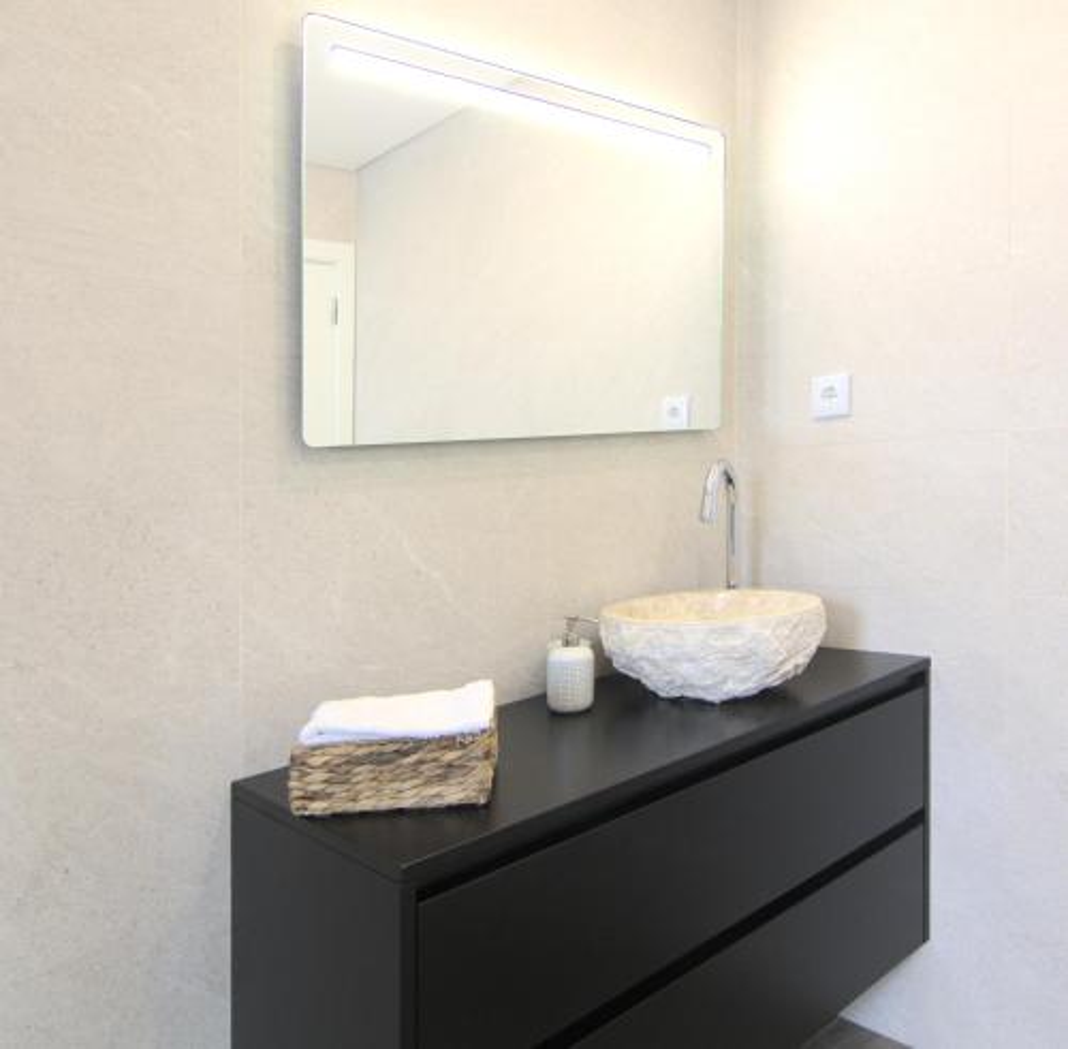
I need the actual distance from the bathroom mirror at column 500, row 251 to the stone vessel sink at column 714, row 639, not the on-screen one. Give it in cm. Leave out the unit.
76.5
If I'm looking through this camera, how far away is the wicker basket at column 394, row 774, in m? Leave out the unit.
1.955
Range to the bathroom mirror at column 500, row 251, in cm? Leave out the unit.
249.6
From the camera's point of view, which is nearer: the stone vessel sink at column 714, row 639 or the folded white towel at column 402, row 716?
folded white towel
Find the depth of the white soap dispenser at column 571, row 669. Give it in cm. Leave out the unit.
240.2
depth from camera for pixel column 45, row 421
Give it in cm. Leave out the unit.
198.7
